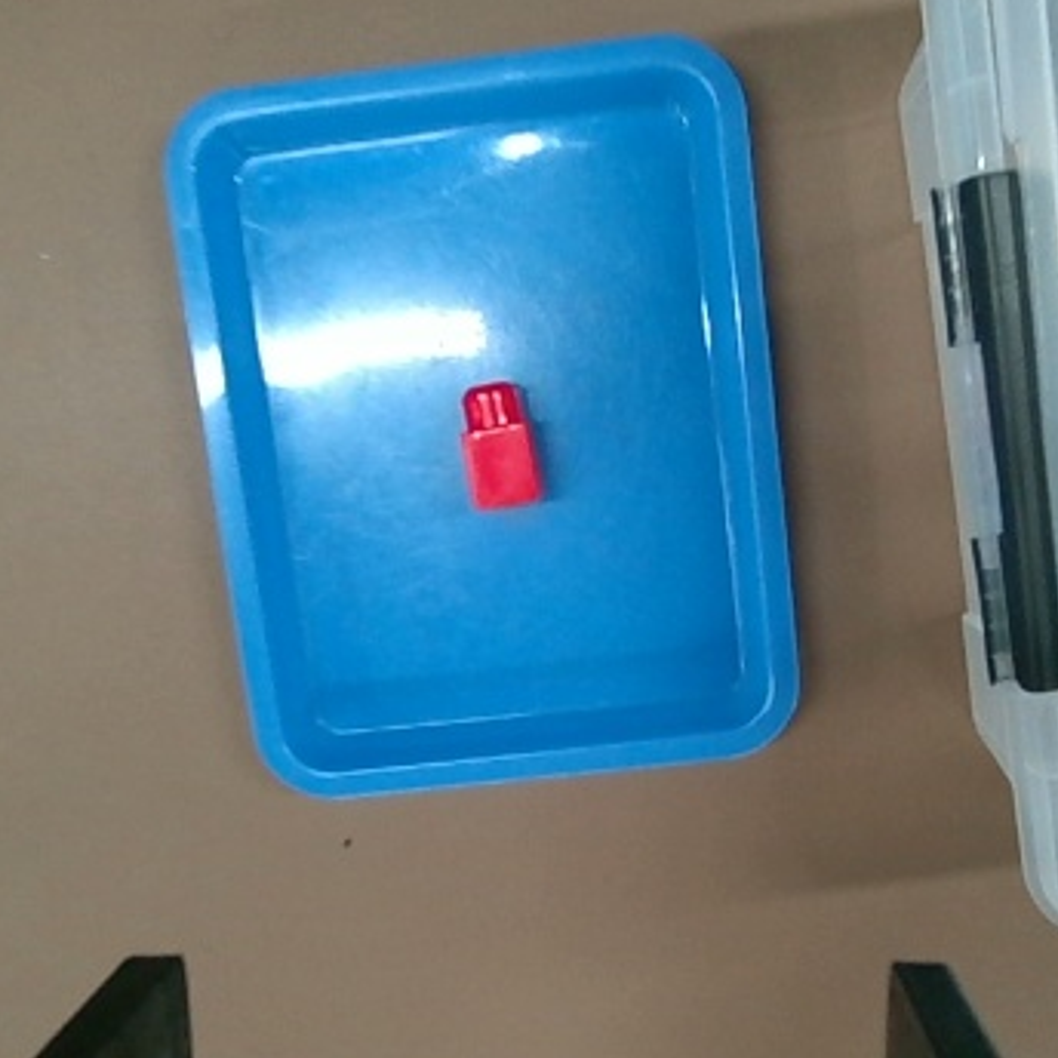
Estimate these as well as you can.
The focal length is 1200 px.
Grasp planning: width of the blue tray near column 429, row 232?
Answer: around 26.4 cm
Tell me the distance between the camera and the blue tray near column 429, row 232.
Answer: around 56.6 cm
